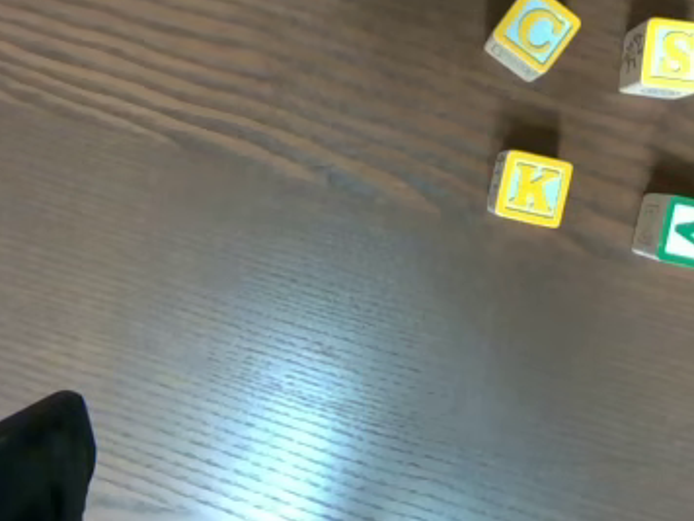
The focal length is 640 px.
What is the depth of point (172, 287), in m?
0.319
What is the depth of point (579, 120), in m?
0.314
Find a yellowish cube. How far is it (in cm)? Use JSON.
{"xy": [531, 184], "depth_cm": 28.5}
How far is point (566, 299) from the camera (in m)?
0.318
